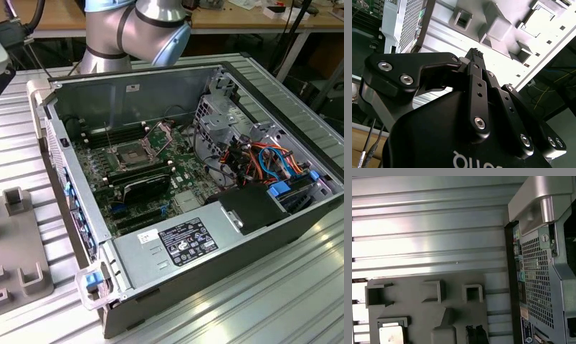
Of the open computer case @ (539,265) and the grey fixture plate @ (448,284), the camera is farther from the grey fixture plate.
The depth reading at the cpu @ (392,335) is 34.3 cm.
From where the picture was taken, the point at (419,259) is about 37.1 cm away.
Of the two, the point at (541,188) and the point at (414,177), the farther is the point at (414,177).
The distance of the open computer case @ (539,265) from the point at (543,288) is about 3.0 cm.
